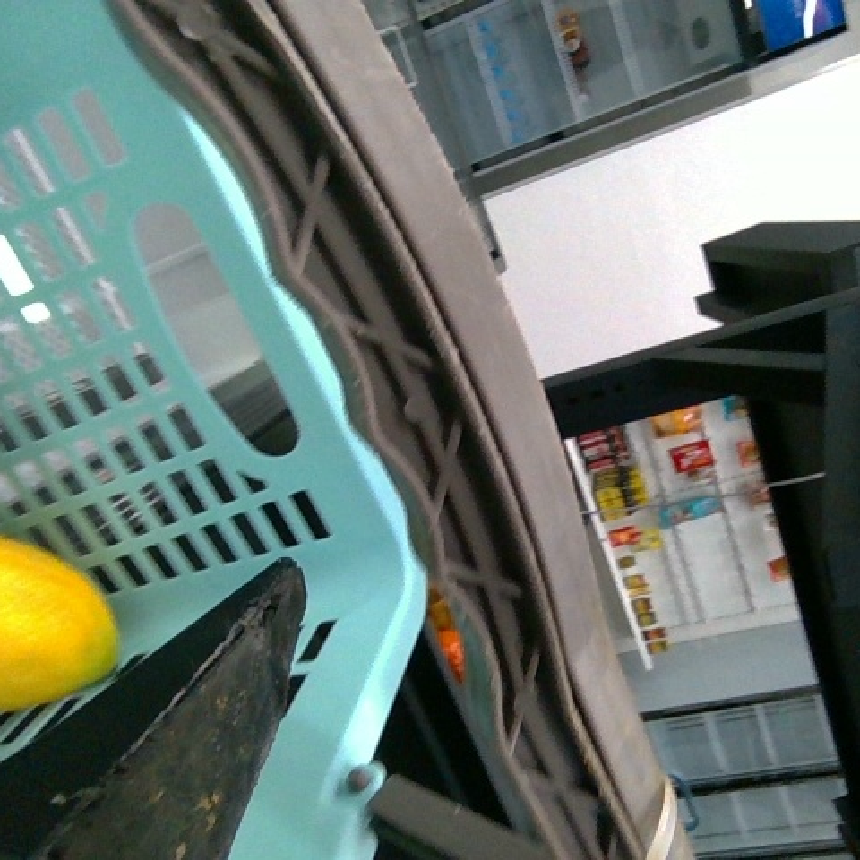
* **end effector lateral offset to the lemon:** Left 7.8 inches.
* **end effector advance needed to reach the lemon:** 4.5 inches.
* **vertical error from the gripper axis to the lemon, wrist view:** Down 4.9 inches.
